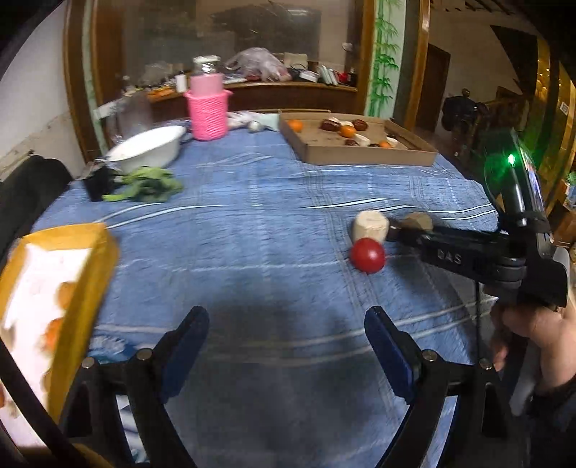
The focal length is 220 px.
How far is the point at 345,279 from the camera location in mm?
184

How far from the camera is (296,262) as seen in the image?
194 millimetres

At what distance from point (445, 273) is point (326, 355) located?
156 mm

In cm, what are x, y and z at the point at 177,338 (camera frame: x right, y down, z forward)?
(-4.5, 3.7, 7.8)

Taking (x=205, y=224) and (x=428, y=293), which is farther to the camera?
(x=205, y=224)

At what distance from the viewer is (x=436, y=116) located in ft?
10.038

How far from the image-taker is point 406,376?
6.2 centimetres

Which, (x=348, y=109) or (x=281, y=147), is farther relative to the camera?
(x=348, y=109)

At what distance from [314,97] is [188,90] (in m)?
0.540

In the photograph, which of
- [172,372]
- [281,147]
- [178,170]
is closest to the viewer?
[172,372]

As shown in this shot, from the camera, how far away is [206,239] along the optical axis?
0.207 m

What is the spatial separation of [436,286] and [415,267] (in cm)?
3.0

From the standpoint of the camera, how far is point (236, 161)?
0.327 metres

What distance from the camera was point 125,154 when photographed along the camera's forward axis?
0.308 meters

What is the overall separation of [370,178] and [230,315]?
25.1 centimetres

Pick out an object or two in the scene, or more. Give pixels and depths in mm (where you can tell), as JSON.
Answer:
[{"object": "yellow box", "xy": [65, 288]}, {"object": "tomato", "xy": [368, 255], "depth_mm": 176}]

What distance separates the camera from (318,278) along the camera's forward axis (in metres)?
0.184

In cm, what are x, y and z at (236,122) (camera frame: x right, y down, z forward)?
(-11.5, -29.0, 44.7)
